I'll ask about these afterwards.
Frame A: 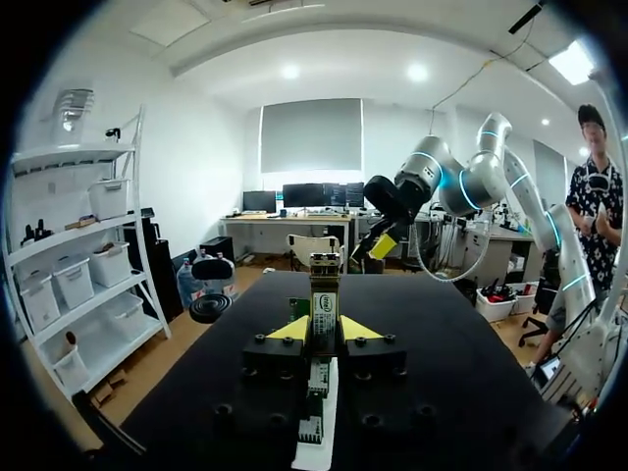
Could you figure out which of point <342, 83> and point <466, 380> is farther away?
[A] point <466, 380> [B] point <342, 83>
B
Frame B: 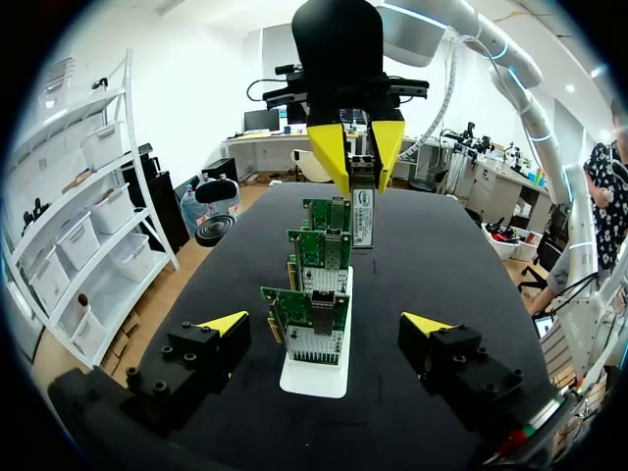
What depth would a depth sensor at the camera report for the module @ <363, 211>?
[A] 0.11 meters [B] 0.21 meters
A
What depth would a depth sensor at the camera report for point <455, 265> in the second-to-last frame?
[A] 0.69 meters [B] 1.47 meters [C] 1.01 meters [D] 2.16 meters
D
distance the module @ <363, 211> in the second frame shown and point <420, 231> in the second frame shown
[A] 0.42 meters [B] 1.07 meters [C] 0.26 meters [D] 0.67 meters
A
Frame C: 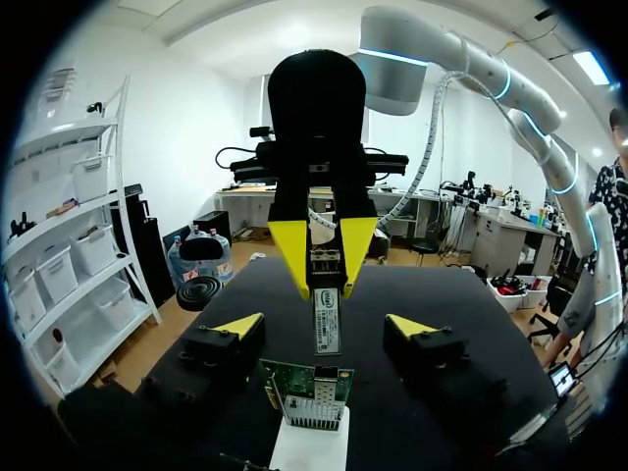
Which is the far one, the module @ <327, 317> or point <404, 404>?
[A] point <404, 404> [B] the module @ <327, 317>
A
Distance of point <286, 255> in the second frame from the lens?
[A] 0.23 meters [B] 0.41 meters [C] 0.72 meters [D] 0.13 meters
B
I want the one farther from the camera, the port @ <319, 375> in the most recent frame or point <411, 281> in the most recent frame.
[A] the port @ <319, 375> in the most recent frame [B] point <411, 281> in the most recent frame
B
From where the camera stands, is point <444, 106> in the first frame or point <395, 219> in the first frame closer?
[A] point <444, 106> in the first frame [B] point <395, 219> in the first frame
B
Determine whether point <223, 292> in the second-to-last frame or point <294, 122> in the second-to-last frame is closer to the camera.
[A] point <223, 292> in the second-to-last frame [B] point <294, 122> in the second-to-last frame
A
